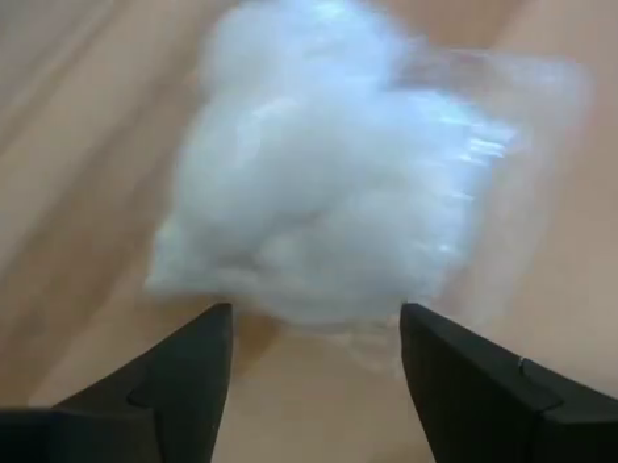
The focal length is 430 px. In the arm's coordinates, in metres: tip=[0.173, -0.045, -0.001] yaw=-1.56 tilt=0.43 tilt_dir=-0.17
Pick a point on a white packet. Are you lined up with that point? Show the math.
White packet: pixel (320, 157)
Where the gripper would land: (317, 311)
Gap right in the picture ~ -0.001 m
Gap up in the picture ~ 0.042 m
Picture right, in the arm's axes = (cos(yaw), sin(yaw)) = (cos(-1.56), sin(-1.56)) = (0.011, -1.000)
Picture up, in the arm's axes = (-sin(yaw), cos(yaw)) = (1.000, 0.011)
Move = gap right * picture right + gap up * picture up = -0.001 * (0.011, -1.000) + 0.042 * (1.000, 0.011) = (0.042, 0.001) m
Target = tip + move = (0.173, -0.045) + (0.042, 0.001) = (0.215, -0.044) m
Length of the move = sqrt(0.042**2 + 0.001**2) = 0.042 m
Lined up (within 0.02 m)? 0.042 >= 0.02, so no
